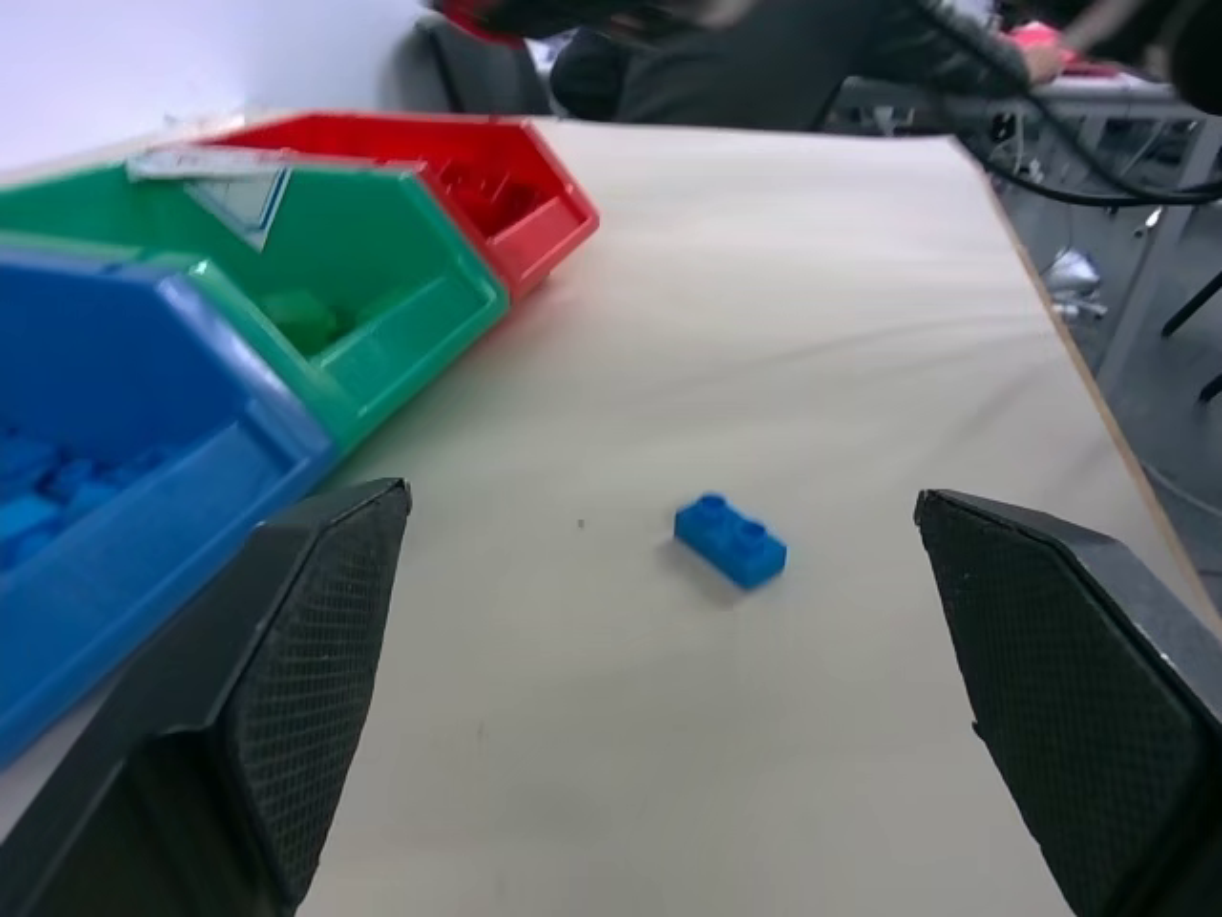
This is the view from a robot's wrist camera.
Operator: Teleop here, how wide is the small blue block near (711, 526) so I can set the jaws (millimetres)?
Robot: 16 millimetres
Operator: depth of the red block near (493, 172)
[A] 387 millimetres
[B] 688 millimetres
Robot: A
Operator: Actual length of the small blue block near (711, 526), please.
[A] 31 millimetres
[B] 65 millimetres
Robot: A
